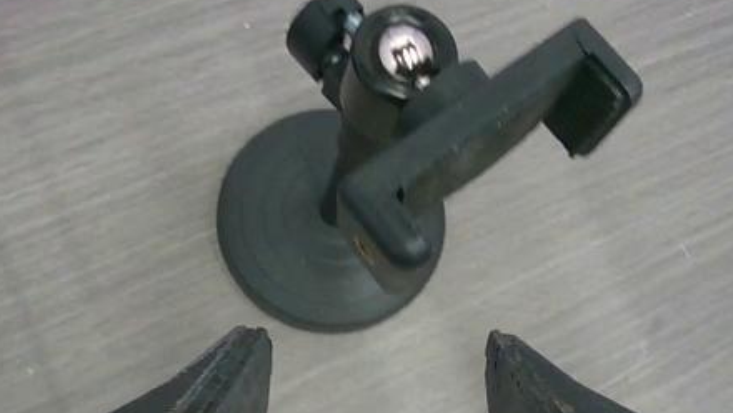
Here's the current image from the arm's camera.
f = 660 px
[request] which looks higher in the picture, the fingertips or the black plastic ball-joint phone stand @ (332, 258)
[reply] the black plastic ball-joint phone stand @ (332, 258)
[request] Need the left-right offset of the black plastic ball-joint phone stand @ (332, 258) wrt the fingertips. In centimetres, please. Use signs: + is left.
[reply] +2.3
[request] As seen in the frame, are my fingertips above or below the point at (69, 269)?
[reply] below
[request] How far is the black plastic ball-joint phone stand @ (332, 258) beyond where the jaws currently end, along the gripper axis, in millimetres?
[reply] 121
